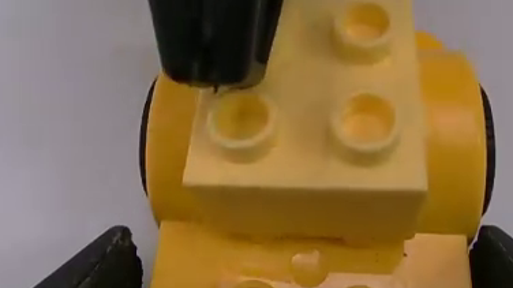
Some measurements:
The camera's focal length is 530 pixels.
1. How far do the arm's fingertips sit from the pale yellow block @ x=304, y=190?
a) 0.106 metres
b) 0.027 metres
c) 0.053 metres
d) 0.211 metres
b) 0.027 metres
